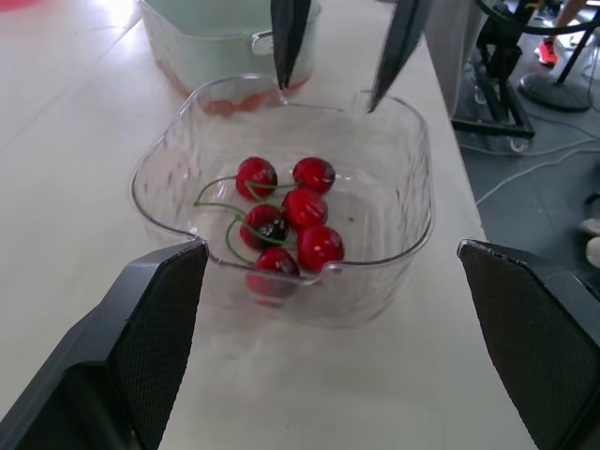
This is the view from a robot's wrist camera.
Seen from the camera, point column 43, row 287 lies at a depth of 9 inches.
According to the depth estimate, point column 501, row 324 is 3 inches from the camera.
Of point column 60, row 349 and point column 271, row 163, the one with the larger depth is point column 271, row 163.
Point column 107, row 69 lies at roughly 16 inches from the camera.
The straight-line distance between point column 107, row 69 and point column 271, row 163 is 10 inches.
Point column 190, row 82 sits 13 inches from the camera.
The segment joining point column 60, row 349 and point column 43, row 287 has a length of 8 inches.
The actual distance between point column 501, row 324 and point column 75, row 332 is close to 3 inches.
